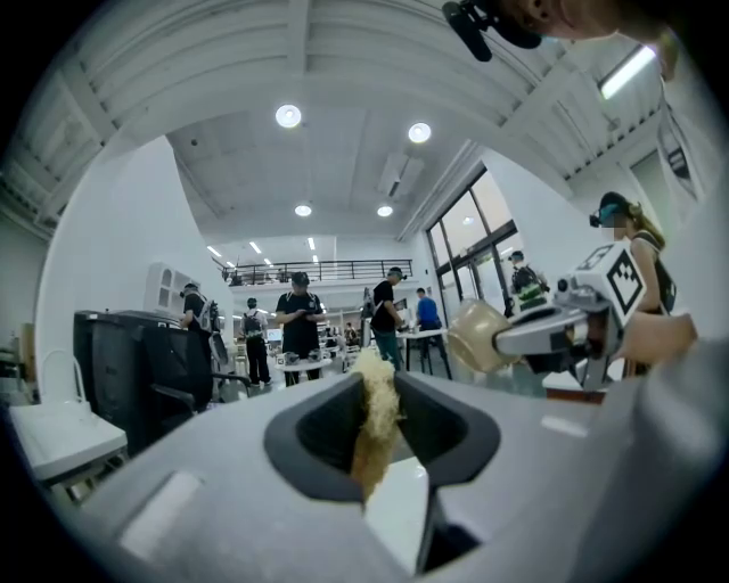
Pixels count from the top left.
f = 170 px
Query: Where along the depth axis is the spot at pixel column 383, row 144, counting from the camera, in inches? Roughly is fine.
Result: I'd say 169 inches.
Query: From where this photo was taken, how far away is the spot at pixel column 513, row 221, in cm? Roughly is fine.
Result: I'd estimate 334 centimeters.
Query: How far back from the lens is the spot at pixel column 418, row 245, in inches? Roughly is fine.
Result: It's about 290 inches away.
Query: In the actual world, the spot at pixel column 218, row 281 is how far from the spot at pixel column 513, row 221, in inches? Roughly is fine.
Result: 280 inches or so.
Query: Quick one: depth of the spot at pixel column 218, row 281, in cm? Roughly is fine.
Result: About 318 centimeters.
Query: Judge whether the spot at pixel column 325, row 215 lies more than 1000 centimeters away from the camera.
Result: no
